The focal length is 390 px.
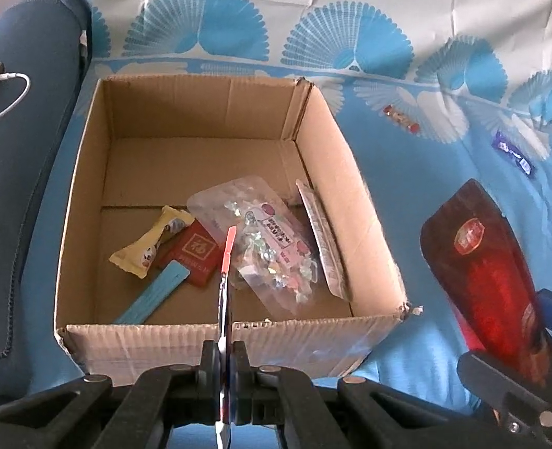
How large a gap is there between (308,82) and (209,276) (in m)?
0.290

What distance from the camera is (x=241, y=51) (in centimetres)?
69.3

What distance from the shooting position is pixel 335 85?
0.723m

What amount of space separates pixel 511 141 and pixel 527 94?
0.194 meters

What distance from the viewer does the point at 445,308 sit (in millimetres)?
463

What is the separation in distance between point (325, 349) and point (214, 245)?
16.8 centimetres

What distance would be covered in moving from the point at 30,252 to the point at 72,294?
168 millimetres

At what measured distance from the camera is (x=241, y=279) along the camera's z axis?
38.4 cm

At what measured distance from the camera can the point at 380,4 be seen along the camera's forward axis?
672mm

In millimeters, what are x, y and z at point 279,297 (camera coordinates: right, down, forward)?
(4, 68, 363)

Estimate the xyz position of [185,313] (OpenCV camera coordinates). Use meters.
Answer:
(-0.089, 0.088, 0.370)

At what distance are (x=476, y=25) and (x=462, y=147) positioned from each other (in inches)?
12.18

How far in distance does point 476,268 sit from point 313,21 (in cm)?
67.6

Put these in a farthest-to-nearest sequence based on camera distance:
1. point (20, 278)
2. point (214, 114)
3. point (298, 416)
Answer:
1. point (214, 114)
2. point (20, 278)
3. point (298, 416)

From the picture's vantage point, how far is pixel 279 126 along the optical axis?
0.551 metres

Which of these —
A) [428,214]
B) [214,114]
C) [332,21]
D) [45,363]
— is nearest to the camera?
[45,363]

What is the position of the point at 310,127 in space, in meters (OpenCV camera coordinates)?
(0.049, -0.132, 0.517)

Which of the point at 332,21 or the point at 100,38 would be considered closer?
the point at 100,38

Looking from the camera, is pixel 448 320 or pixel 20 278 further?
pixel 448 320

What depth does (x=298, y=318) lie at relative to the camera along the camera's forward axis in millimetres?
376

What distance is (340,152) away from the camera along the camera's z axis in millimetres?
436

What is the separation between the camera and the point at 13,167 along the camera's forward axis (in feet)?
1.203

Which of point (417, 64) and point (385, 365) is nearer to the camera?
point (385, 365)
